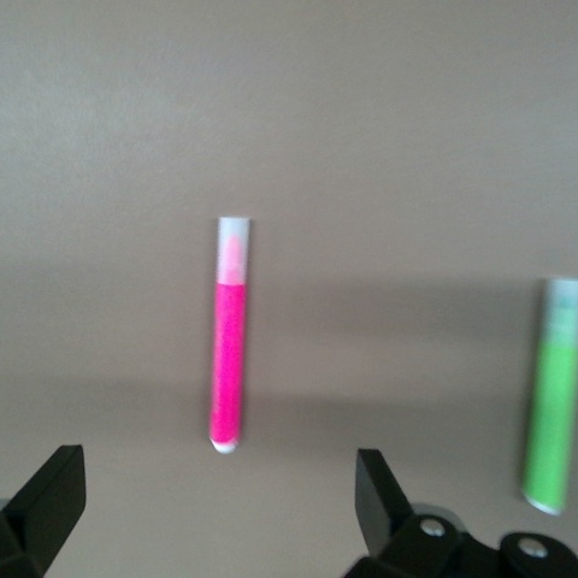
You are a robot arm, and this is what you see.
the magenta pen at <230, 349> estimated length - 13.4 centimeters
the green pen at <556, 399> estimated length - 13.1 centimeters
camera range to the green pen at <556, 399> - 24.9 centimeters
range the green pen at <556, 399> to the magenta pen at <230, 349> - 17.9 centimeters
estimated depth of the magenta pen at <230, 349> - 25.8 centimeters
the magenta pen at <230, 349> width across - 1.7 centimeters
